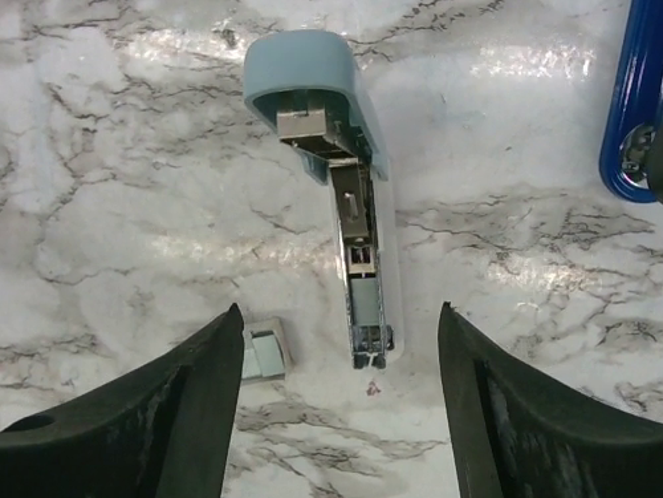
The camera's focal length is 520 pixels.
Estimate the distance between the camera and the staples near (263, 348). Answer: 26.2 cm
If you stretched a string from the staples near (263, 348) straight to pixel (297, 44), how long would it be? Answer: 17.0 cm
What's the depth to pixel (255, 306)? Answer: 26.9 cm
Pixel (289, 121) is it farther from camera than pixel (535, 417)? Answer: yep
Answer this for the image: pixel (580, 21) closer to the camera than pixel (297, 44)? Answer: nope
